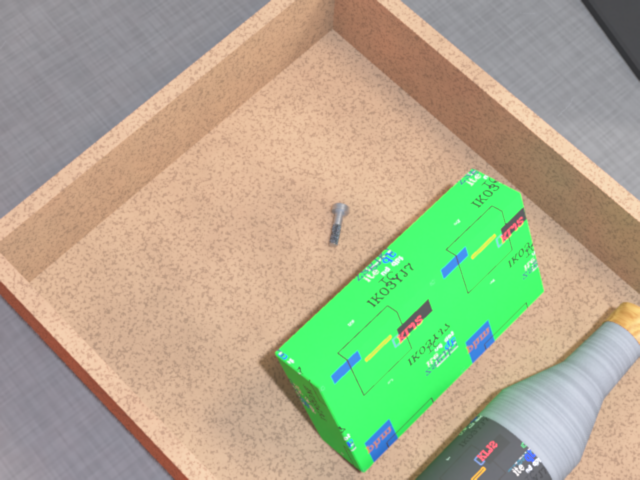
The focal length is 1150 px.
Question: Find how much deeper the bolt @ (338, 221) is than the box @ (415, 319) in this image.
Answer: About 103 mm.

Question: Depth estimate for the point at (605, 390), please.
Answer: 669 mm or so.

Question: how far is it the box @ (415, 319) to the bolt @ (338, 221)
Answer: It's about 124 mm.

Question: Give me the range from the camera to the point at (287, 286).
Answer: Roughly 730 mm from the viewpoint.

